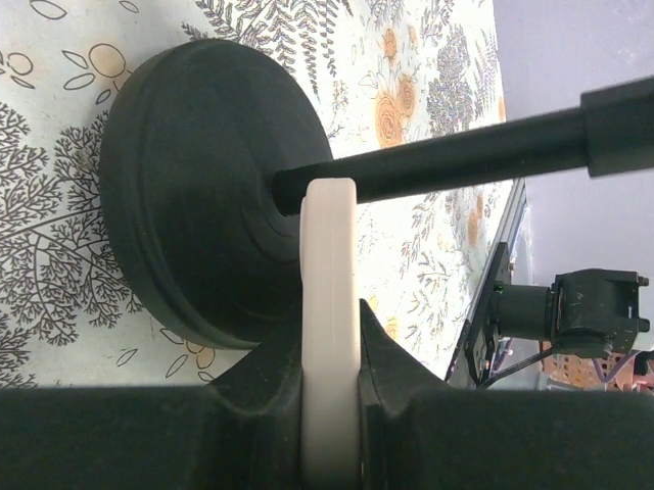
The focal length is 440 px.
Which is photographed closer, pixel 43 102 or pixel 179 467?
pixel 179 467

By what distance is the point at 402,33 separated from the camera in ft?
1.027

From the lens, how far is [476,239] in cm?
48.6

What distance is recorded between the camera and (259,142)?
158mm

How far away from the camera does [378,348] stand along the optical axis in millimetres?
96

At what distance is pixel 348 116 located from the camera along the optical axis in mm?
252

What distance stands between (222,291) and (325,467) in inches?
2.93

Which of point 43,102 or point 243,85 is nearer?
point 43,102

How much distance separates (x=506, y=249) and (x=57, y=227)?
0.547 m

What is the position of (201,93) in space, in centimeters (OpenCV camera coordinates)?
(-3.9, -4.7, 13.9)

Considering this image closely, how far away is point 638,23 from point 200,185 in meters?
0.663

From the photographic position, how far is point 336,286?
3.67 inches

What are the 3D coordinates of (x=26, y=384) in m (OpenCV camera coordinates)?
(-0.078, 0.036, 0.115)

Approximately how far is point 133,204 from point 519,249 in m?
0.685

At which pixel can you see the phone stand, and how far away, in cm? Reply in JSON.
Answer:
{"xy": [180, 184], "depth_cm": 13.1}

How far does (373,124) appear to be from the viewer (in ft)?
0.906

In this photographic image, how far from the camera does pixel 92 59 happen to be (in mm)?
129

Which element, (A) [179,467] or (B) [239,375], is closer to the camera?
(A) [179,467]
